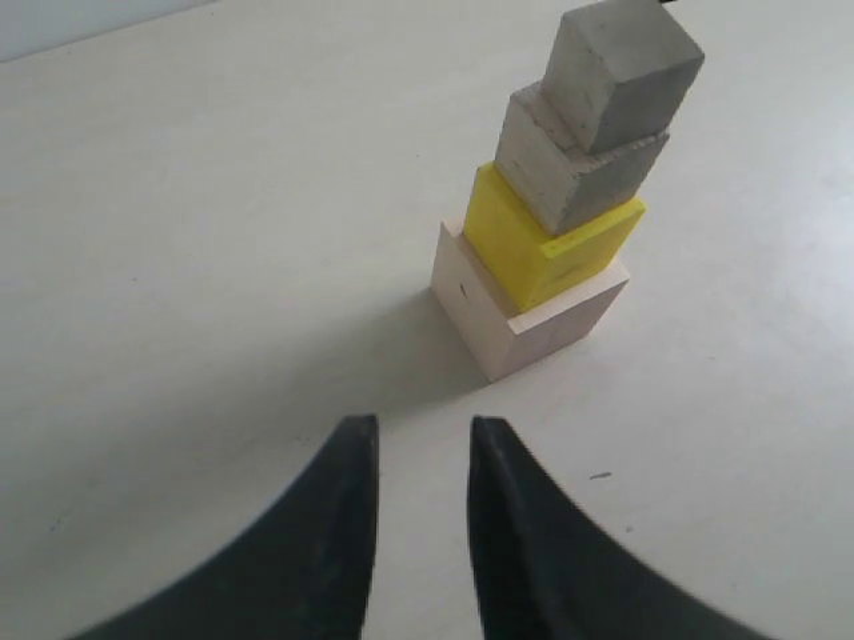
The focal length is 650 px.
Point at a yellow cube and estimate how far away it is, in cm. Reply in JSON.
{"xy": [535, 266], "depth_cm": 31.5}
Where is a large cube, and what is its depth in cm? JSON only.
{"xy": [623, 63], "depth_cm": 23.7}
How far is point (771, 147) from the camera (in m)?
0.53
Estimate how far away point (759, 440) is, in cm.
41.2
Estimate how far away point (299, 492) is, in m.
0.09
